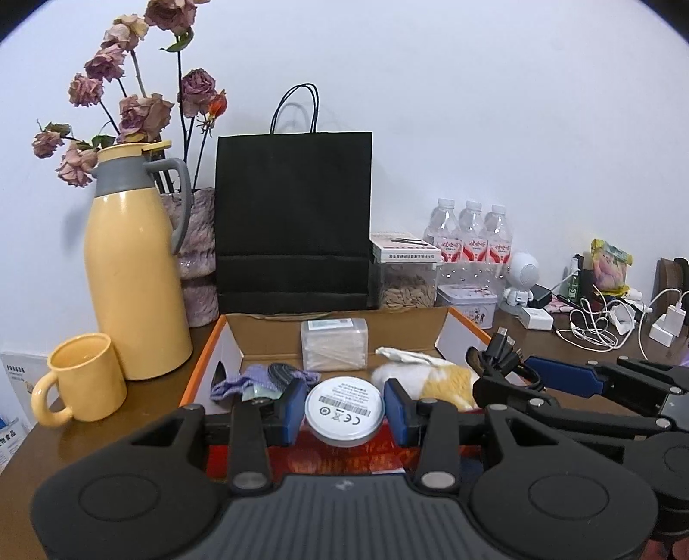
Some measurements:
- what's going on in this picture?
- a black gripper with blue finger pads is holding a round white-topped container in front of an open box on a brown table, with a yellow jug, a mug, a black paper bag and other odds and ends behind it.
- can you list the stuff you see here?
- there's a yellow jug, a yellow mug, dried flowers in a vase, a black paper bag, water bottles, clear plastic containers, an open box, a round white-topped container, white cables and a black gripper.
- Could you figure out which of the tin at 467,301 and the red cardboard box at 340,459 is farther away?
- the tin
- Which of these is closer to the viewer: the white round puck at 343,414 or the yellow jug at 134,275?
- the white round puck
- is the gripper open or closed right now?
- it's closed around a round white-labelled container.
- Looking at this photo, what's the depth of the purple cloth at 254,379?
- 11.1 inches
